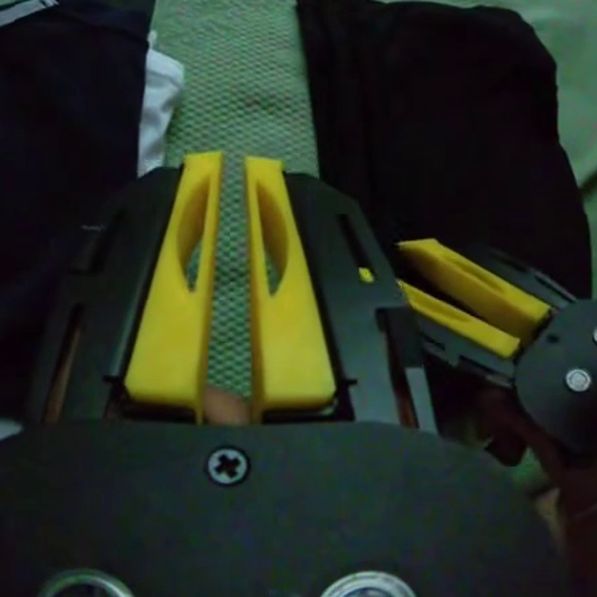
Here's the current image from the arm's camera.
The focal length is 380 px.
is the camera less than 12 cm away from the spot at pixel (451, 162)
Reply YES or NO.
NO
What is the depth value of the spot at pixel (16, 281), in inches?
about 7.0 in
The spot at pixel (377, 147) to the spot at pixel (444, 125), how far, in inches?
about 2.9 in
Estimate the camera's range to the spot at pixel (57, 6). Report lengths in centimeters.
about 15.1 cm
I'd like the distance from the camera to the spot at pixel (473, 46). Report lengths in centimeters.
about 28.6 cm
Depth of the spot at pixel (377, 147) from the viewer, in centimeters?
about 27.6 cm
